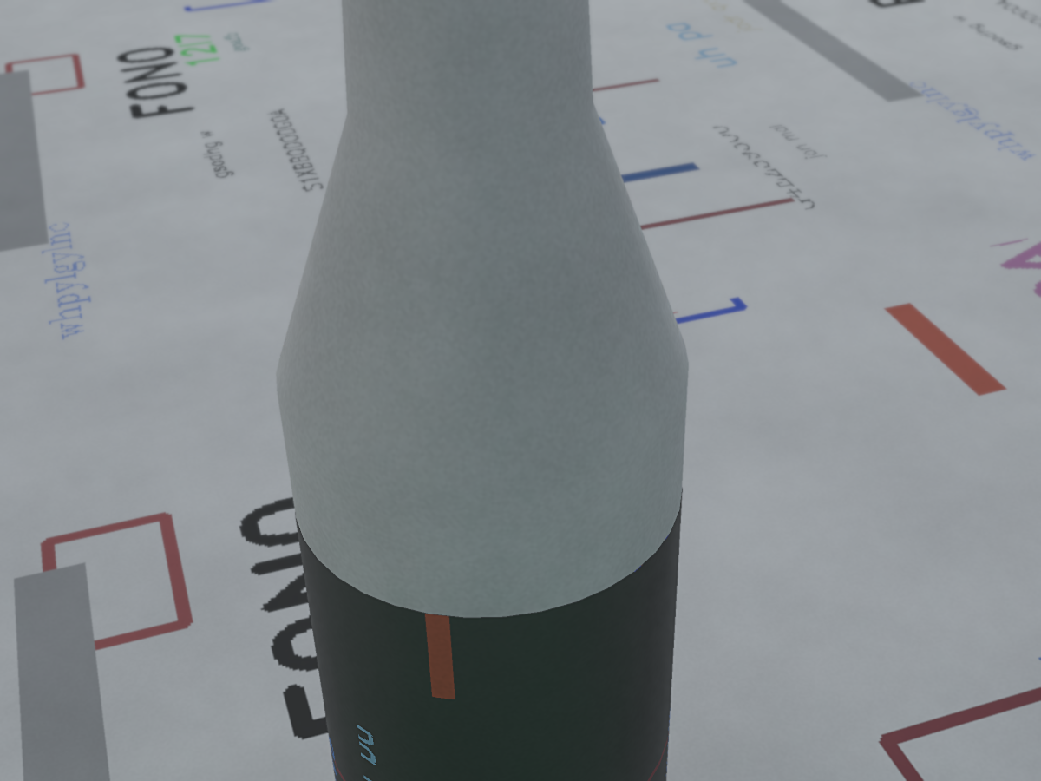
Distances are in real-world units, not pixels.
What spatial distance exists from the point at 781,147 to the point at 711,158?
0.105ft

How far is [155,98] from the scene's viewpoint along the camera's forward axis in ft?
2.103

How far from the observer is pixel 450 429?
174 mm

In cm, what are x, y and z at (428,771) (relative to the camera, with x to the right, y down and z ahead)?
(-1.4, 5.8, 20.9)

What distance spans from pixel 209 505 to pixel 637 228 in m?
0.238

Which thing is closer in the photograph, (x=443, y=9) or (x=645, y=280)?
(x=443, y=9)

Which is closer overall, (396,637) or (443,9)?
(443,9)

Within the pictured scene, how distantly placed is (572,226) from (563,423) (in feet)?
0.083

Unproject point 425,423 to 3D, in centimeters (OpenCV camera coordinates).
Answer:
(-1.2, 0.4, 17.4)

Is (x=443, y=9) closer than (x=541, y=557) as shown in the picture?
Yes

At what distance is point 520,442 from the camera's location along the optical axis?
17.5 cm

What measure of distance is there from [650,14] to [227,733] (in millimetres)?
503

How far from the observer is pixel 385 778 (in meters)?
0.216

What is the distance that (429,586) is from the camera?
0.187 meters

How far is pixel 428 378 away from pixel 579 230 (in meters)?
0.027

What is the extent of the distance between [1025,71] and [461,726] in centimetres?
54.2

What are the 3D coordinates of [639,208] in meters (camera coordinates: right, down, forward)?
(0.047, -0.071, 0.537)

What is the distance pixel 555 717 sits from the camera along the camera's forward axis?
0.203 m

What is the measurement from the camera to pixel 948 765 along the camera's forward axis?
0.310 meters

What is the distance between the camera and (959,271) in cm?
49.2

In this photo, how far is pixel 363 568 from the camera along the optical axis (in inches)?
7.50
